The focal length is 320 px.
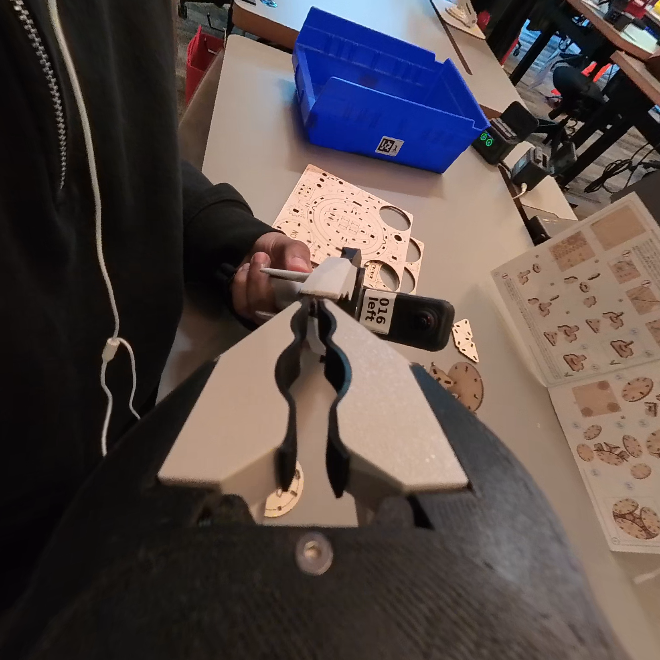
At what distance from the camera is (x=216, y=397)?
8.1 centimetres

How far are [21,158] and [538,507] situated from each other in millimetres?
215

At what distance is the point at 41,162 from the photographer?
5.54 inches

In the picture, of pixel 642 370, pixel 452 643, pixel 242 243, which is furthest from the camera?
pixel 642 370

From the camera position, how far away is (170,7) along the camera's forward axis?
21.4 cm

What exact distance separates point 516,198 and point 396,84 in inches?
12.88

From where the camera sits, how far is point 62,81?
0.141 meters

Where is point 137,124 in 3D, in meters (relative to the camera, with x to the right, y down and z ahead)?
(-0.125, -0.133, 0.203)

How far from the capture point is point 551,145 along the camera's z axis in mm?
2614

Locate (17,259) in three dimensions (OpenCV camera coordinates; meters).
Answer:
(-0.147, -0.033, 0.144)

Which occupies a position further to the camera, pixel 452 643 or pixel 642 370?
pixel 642 370

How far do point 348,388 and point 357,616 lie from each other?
0.049m

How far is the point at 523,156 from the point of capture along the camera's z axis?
0.718 metres

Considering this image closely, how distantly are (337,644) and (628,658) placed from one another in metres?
0.039

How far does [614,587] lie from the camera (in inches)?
13.40

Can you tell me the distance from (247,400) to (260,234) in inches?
9.73

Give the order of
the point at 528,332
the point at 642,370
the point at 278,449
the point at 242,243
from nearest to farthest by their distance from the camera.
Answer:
the point at 278,449 → the point at 242,243 → the point at 642,370 → the point at 528,332

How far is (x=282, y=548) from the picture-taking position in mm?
50

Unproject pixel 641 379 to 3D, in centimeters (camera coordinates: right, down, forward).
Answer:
(33.9, 5.4, 37.2)

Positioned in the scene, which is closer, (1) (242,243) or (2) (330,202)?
(1) (242,243)

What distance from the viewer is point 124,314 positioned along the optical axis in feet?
0.740

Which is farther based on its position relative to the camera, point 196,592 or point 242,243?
point 242,243

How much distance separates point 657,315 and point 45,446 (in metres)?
0.551
